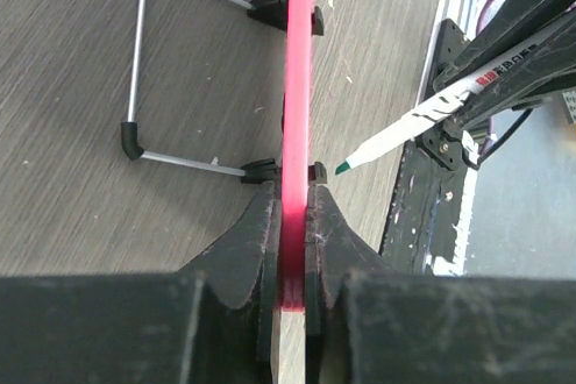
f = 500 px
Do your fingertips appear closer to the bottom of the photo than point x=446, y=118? yes
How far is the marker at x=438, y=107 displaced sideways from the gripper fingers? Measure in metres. 0.059 metres to the right
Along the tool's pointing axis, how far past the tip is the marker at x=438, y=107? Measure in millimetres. 57 millimetres
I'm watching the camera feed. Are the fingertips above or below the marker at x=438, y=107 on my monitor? below
